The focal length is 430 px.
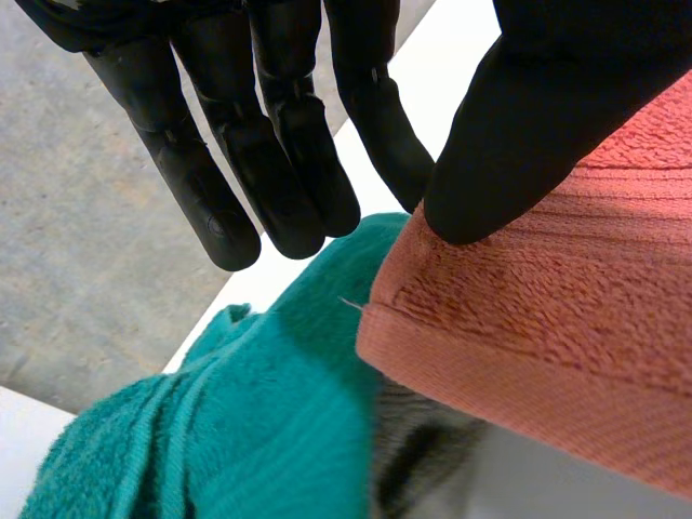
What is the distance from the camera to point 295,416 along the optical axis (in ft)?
0.398

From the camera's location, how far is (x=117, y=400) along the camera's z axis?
0.167m

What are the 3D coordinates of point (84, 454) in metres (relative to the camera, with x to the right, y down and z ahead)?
(-0.088, 0.064, 0.140)

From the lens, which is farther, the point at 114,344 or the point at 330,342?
the point at 114,344

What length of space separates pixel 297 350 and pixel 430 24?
1.805 ft

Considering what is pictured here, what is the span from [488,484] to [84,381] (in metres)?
0.516

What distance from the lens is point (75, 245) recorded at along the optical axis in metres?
0.475

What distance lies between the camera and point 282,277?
0.425m

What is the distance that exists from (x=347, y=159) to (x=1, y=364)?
44.8 centimetres

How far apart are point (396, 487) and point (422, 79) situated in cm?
41.0

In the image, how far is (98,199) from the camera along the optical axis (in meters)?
0.476

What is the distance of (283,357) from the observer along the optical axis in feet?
0.452

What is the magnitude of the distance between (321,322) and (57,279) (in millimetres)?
460

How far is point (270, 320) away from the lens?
15.5cm

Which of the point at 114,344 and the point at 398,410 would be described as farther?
the point at 114,344

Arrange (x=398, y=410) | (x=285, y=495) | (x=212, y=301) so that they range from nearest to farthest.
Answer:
(x=285, y=495) < (x=398, y=410) < (x=212, y=301)

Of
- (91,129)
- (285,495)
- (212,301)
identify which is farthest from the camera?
(212,301)

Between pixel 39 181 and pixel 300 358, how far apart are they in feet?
1.512

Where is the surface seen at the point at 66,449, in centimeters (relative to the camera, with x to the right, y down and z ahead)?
(-10.4, 6.9, 15.5)

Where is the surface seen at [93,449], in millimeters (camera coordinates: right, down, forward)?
(-84, 62, 139)

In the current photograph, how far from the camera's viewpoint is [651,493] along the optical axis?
11.6 centimetres

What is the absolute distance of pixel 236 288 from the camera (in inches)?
20.27

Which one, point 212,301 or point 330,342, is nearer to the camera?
point 330,342
